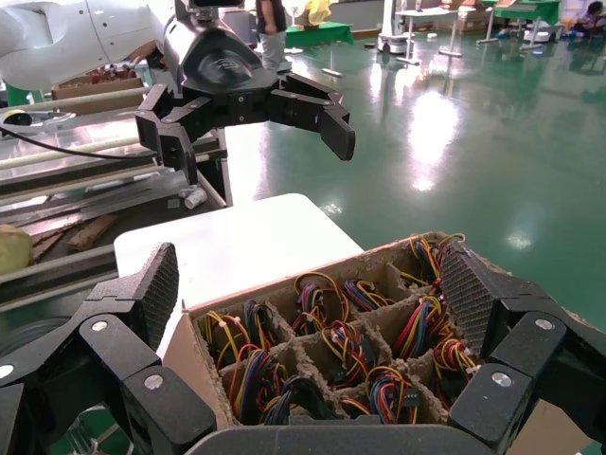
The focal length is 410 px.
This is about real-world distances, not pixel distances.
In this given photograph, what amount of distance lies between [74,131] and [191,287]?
1.053 metres

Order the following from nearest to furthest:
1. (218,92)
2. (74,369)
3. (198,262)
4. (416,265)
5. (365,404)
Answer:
(74,369), (218,92), (365,404), (416,265), (198,262)

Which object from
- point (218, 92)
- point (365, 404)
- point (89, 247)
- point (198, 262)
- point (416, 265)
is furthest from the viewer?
point (89, 247)

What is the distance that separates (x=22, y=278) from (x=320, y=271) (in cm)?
133.3

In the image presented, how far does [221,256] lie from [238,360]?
59.3 centimetres

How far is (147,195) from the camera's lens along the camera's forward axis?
1942mm

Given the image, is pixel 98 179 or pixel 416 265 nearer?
pixel 416 265

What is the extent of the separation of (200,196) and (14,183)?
2.425 feet

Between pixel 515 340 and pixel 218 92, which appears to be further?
pixel 218 92

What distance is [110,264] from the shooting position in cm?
149.8

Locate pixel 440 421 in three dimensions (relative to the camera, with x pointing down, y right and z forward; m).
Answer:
(0.182, 0.129, 0.391)

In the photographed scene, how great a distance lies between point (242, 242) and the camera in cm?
105.2

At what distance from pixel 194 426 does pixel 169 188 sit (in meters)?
2.035

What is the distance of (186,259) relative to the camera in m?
0.995

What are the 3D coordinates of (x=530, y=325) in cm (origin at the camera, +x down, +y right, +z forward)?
(2.3, 5.4, 10.0)

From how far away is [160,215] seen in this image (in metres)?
1.796

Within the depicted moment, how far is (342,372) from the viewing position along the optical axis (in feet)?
1.469

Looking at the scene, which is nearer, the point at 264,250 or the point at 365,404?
the point at 365,404

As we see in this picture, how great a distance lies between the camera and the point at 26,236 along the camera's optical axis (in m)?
1.508

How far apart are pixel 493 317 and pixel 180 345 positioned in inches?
15.76

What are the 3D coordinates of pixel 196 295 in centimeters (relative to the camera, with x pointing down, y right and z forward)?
(14.6, -23.1, 88.1)

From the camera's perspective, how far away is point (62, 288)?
1441 millimetres

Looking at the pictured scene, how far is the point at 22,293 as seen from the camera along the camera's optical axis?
4.541 feet
